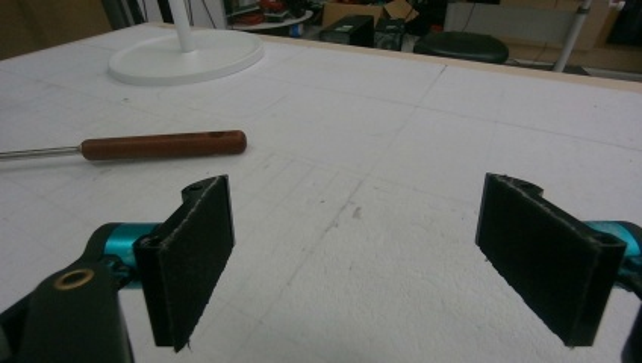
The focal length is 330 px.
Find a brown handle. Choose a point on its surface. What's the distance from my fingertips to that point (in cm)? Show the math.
Where the fingertips would meet: pixel (346, 200), depth ≈ 11.2 cm
Brown handle: pixel (197, 144), depth ≈ 25.6 cm
Forward = object depth − fingertip depth = 25.6 − 11.2 = 14.4 cm
Right of the fingertips ≈ -10.5 cm
Down from the fingertips ≈ -3.5 cm
Total distance = √(forward² + right² + down²) = √(14.4² + (-10.5)² + (-3.5)²) = 18.2 cm
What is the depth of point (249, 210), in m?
0.215
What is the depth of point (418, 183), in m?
0.230
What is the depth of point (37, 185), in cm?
24.5
